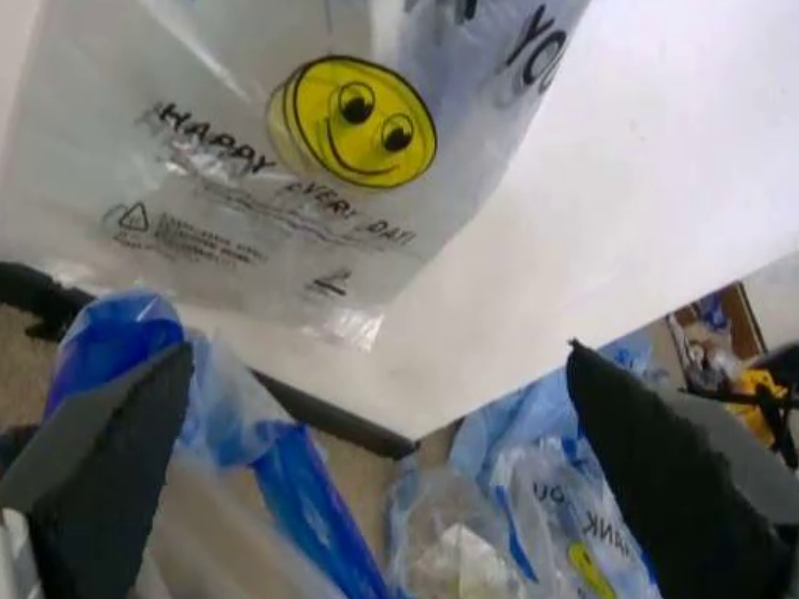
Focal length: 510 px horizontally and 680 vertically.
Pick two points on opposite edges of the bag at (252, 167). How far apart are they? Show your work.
True size ~ 32.9 cm
Opposite edges: (3, 167), (503, 167)
Size in pixels = 503 - 3 = 500 px
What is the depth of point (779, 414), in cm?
302.1
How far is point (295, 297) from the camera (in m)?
0.431
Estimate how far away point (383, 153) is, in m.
0.317
